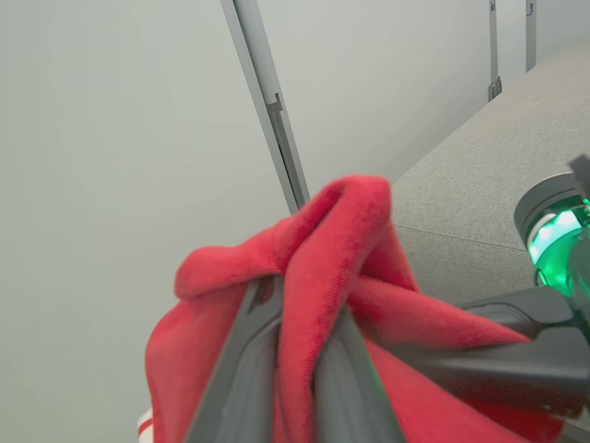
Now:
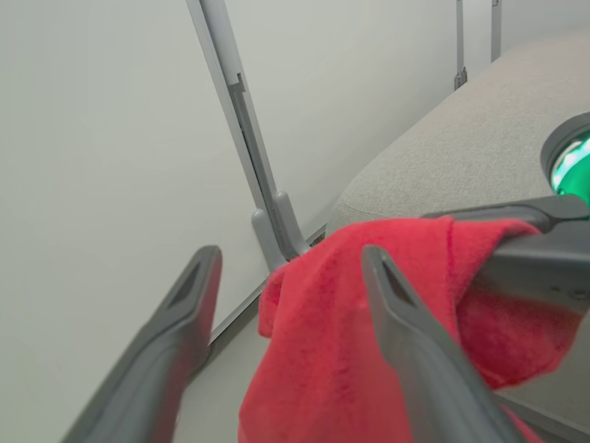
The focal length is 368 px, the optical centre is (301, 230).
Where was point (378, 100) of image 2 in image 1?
[410, 113]
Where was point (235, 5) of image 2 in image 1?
[274, 30]
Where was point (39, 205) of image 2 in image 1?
[100, 217]
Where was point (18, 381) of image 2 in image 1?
[77, 376]
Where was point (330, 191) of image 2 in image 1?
hidden
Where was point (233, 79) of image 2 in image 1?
[271, 99]
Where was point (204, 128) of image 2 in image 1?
[244, 145]
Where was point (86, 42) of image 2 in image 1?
[142, 71]
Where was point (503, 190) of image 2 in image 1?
hidden
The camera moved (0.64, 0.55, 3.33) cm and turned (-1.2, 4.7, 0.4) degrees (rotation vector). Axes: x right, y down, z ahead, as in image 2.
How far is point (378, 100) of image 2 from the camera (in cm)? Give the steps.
Match in image 1: (410, 113)
Lens distortion: small
With the camera's turn undone = (410, 113) rotated by (1.2, -4.7, -0.4) degrees = (378, 106)
Parallax in y = 106 - 100 = 6 px, too small to triangulate
Depth ~ 106.6 cm
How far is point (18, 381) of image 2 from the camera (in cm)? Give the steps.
Match in image 1: (77, 376)
Lens distortion: too large to triangulate
Depth ~ 48.7 cm
